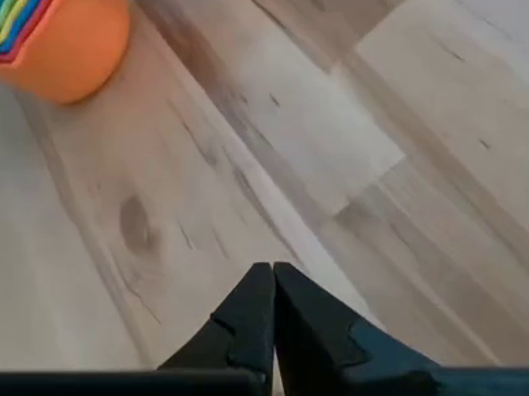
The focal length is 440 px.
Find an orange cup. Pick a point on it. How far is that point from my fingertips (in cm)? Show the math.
Where the fingertips would meet: at (276, 280), depth: about 10.9 cm
Orange cup: at (63, 64), depth: about 21.3 cm
Ahead = object depth - fingertip depth = 21.3 - 10.9 = 10.4 cm
Right of the fingertips: about -9.5 cm
Down from the fingertips: about -8.9 cm
Total distance = sqrt(ahead^2 + right^2 + down^2) = sqrt(10.4^2 + (-9.5)^2 + (-8.9)^2) = 16.7 cm
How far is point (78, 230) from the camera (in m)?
0.224
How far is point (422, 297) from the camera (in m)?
0.142
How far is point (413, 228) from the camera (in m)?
0.149
